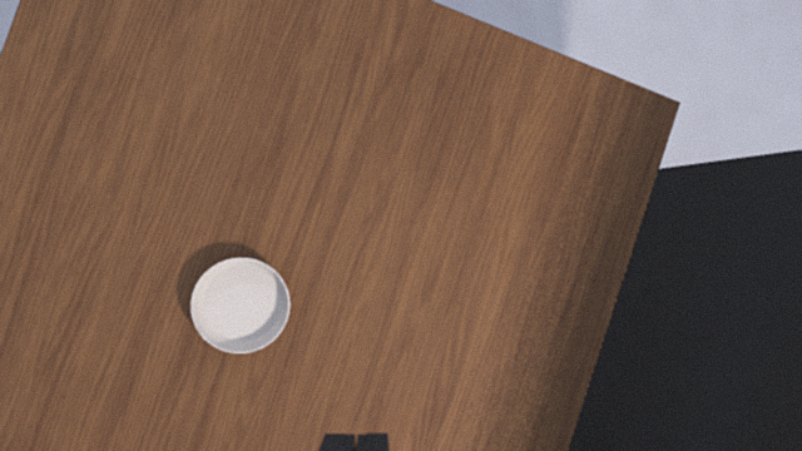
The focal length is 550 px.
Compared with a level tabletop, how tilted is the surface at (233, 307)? 0 deg
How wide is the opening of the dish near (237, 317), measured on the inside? 0.081 metres
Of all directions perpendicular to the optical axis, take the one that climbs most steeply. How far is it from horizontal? 9 deg
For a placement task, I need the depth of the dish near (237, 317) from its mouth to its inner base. 0.017 metres
